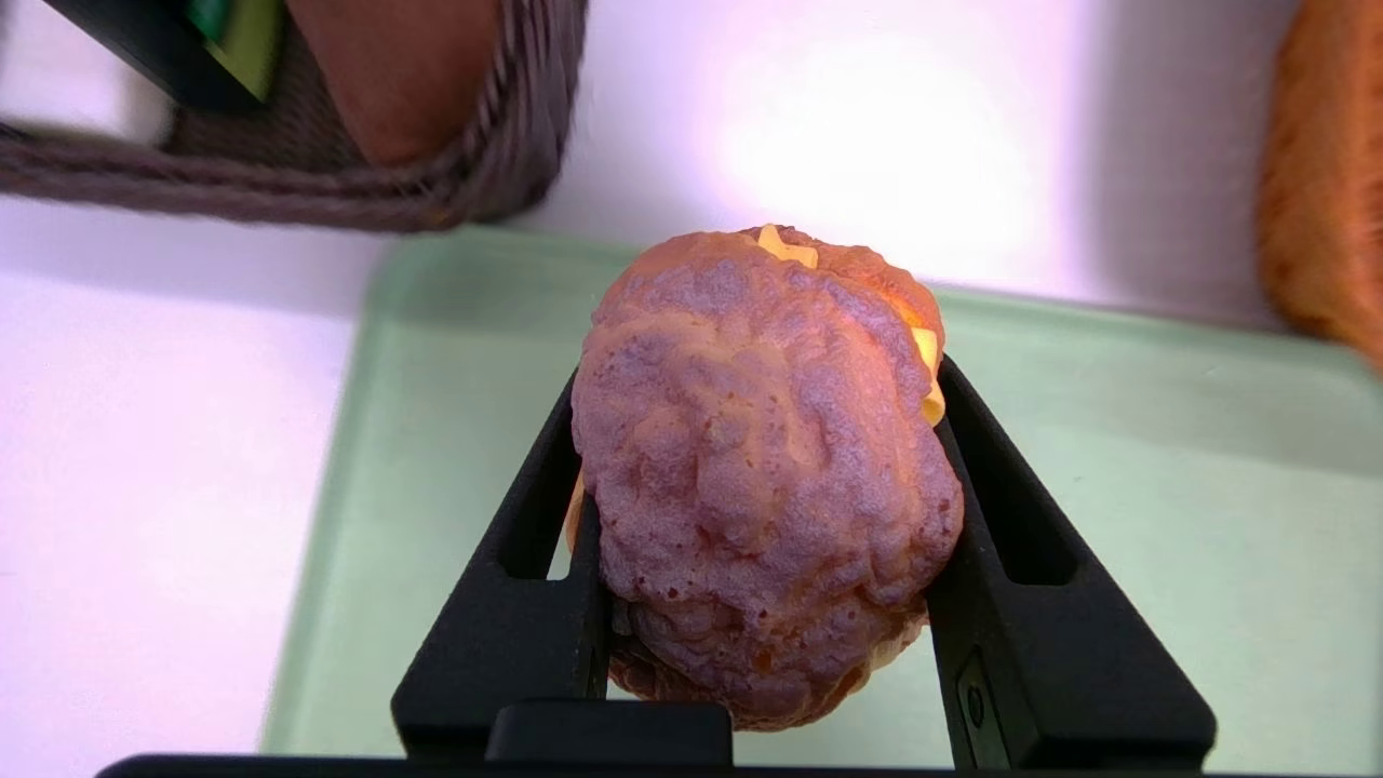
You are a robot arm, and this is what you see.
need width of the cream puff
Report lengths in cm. Just about 5 cm.
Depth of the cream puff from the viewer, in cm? Approximately 8 cm.
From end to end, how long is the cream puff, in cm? I'd put the cream puff at 8 cm.
